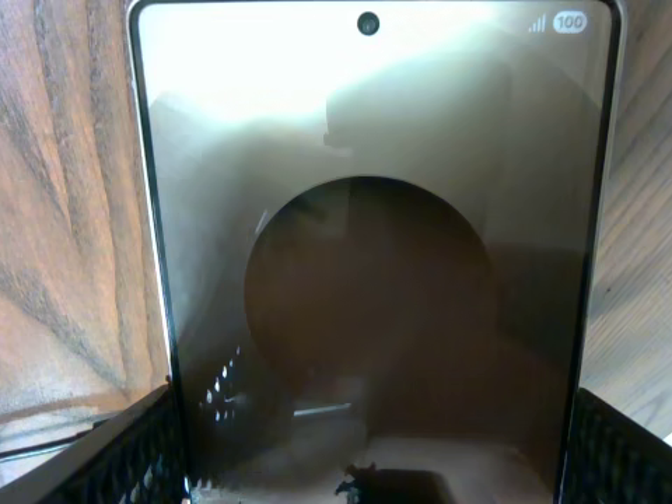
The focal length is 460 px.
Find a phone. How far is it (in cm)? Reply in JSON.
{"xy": [375, 133], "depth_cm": 7.4}
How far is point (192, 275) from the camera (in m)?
0.08
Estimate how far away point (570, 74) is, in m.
0.07
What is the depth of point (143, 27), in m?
0.07
